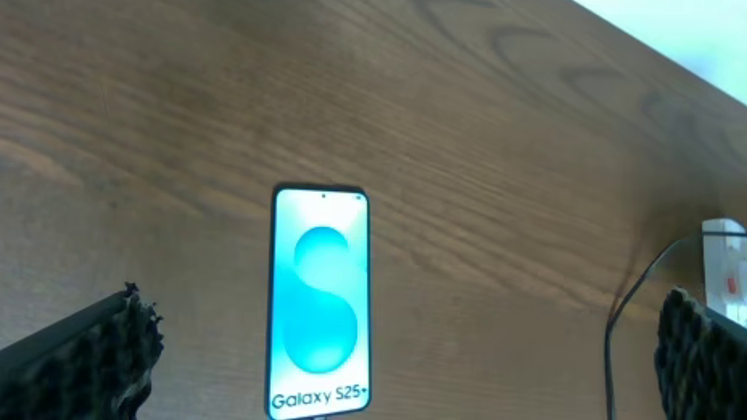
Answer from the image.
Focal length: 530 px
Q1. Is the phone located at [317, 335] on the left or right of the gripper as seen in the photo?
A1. left

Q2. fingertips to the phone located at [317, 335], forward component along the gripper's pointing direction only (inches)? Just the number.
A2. 7.9

